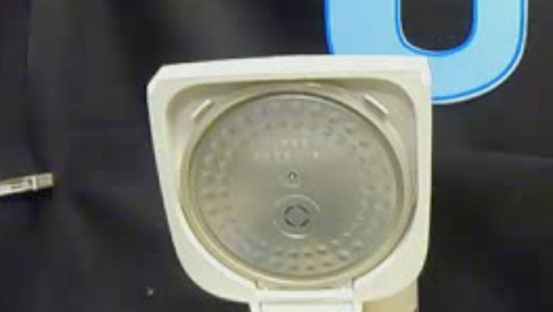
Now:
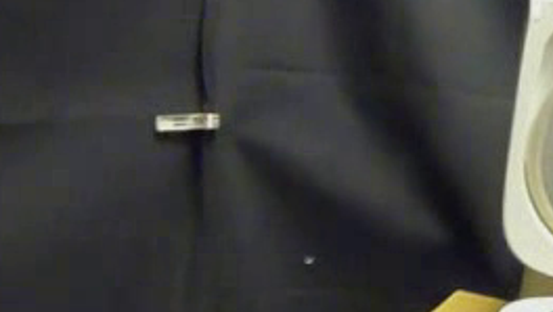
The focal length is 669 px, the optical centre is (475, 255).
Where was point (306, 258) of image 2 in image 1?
[144, 289]
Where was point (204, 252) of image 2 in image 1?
[60, 290]
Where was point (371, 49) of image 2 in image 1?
hidden
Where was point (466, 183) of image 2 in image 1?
hidden
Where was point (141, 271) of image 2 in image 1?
out of view
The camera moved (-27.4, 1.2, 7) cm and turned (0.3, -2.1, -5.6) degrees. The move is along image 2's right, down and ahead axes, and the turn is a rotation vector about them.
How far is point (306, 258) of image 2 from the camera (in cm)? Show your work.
In image 1: (144, 289)
Lens distortion: too large to triangulate
Estimated depth ≈ 99.6 cm
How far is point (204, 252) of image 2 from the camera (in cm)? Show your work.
In image 1: (60, 290)
Lens distortion: too large to triangulate
Estimated depth ≈ 95.8 cm
